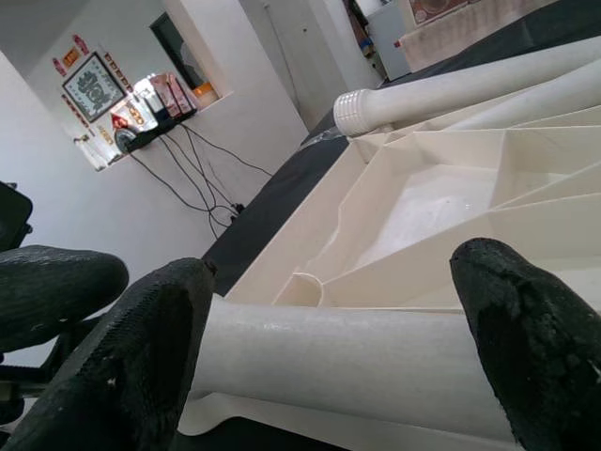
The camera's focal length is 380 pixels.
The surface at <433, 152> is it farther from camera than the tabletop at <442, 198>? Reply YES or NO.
YES
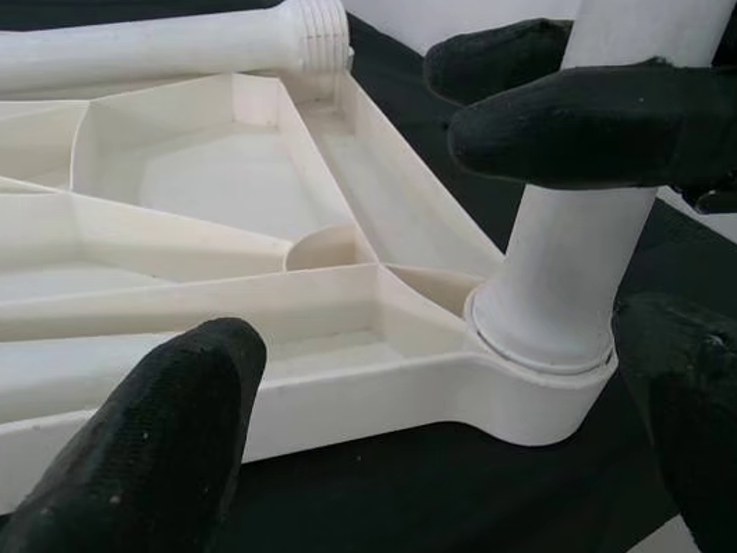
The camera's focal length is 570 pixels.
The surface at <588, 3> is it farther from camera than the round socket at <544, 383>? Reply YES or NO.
NO
